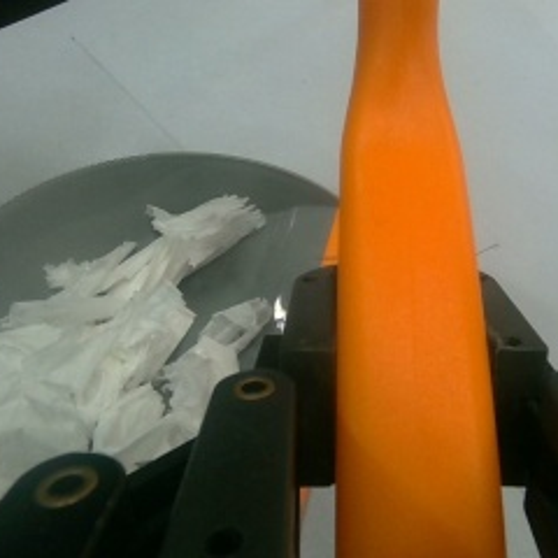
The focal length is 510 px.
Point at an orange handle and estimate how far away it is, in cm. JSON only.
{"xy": [417, 435], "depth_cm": 7.0}
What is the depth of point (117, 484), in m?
0.06
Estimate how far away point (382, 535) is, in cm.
6.6
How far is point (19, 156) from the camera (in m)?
0.28
